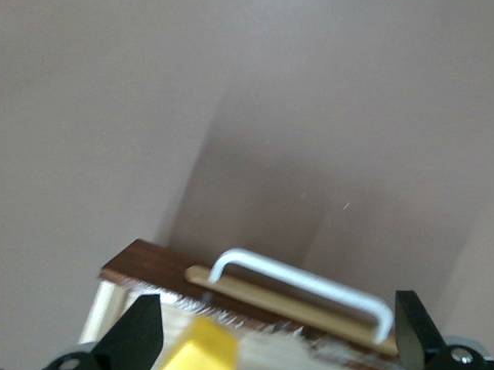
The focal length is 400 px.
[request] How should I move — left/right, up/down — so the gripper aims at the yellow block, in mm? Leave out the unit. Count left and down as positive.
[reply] 76, 135
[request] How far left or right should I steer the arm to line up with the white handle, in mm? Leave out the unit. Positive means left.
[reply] 14
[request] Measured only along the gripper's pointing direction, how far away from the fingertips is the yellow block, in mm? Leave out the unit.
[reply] 149
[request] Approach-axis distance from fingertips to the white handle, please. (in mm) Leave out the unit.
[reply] 172
